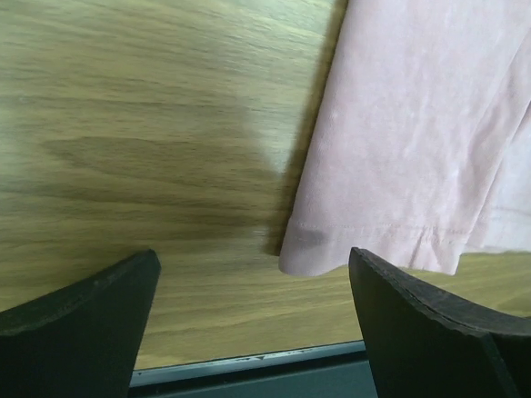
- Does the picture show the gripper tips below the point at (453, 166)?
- Yes.
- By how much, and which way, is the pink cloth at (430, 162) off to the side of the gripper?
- Best guess: 9.2 centimeters to the right.
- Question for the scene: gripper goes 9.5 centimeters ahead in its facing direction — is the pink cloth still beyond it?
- No.
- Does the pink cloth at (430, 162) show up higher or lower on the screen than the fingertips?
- The pink cloth at (430, 162) is higher in the image.
